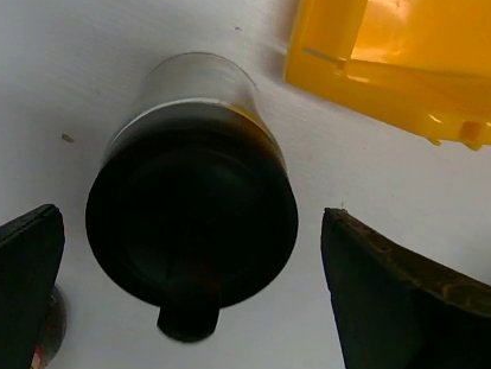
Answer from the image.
Side offset from my fingertips to the yellow tray at (446, 23) (centimetres)? Return JSON. Use signs: + is left.
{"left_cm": -11.5}
Give the depth of the yellow tray at (446, 23) relative to the camera. Give it in centimetres. Return JSON.
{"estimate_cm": 21.3}
